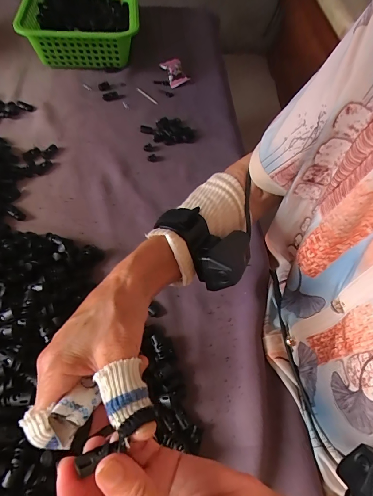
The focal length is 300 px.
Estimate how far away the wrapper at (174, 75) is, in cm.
61.0
